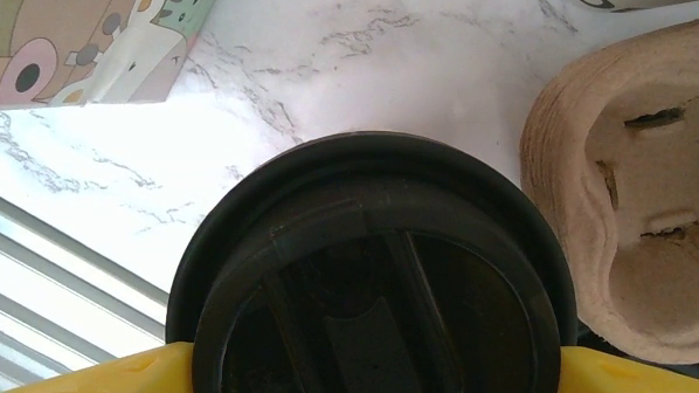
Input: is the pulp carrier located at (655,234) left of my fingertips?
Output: No.
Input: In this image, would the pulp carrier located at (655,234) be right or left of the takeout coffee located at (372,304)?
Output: Right.
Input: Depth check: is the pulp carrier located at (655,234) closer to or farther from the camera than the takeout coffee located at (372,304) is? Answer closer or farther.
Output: Farther.
